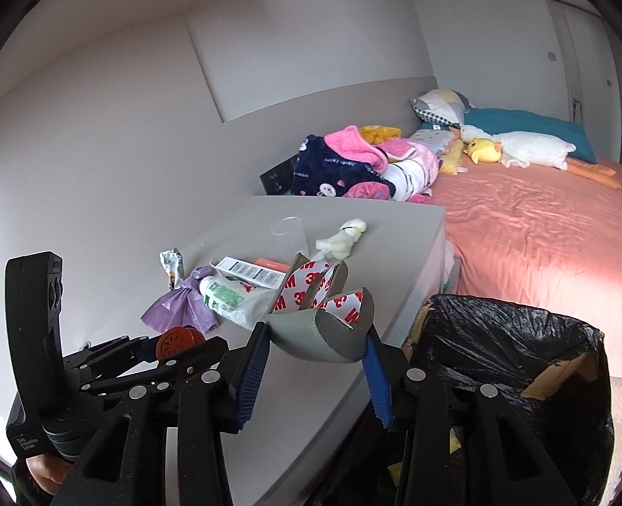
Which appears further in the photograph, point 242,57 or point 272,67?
point 272,67

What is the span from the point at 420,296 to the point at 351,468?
9.37 inches

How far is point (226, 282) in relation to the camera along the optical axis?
0.306 meters

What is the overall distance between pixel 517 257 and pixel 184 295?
84.7 cm

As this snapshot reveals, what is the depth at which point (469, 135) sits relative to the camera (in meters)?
1.202

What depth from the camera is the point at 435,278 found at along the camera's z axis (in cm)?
38.6

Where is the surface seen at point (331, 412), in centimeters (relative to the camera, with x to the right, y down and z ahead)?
(1.7, 13.1, 18.0)

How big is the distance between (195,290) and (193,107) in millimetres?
441

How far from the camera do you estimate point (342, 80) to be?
0.881 metres

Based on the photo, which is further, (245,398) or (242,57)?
(242,57)

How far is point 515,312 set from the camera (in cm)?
27.0

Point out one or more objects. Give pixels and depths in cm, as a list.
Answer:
- black-lined trash bin (512, 358): 28.7 cm

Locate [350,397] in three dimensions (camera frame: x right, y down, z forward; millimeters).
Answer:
(35, 127, 197)

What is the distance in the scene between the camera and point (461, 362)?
0.364 m

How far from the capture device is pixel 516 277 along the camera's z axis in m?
0.576

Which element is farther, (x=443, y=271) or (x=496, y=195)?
(x=496, y=195)

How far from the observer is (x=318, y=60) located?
29.95 inches

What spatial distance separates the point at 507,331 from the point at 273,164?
2.293ft
